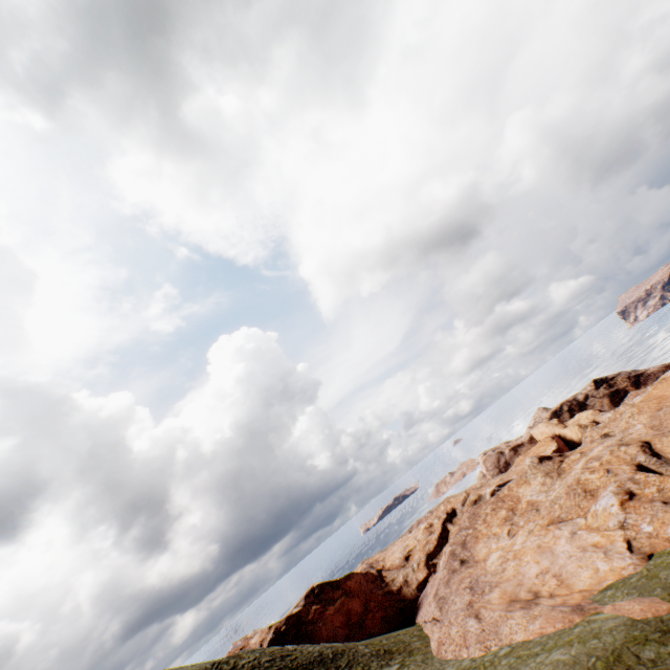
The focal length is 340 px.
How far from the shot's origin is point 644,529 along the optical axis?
71.0 ft

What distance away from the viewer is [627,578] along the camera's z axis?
18.7 meters

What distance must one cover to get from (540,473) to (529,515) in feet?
29.3

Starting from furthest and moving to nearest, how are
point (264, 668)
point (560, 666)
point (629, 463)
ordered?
point (629, 463), point (264, 668), point (560, 666)

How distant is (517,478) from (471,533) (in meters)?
12.7

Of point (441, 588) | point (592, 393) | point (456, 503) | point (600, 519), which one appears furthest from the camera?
point (592, 393)

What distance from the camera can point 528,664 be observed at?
15430mm

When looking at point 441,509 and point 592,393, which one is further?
point 592,393

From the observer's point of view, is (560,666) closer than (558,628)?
Yes

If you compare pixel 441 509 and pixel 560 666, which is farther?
pixel 441 509

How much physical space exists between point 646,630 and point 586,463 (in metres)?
22.0

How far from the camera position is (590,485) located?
28609 mm

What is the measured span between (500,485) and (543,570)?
1209 inches

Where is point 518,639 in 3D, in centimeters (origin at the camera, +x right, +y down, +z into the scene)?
(1042, 1725, 1900)

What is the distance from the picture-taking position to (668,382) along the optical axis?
38.0 meters

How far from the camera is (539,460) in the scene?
4591 cm

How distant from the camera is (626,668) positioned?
12031 millimetres

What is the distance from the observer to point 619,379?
77938 mm

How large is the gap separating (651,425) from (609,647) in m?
29.1

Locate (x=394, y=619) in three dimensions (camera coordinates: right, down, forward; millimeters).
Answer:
(7234, 34759, 40969)

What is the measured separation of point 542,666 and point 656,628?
4741 millimetres

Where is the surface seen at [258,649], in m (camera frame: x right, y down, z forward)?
(-6.65, 27.17, 28.94)

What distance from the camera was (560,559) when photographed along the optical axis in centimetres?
2405
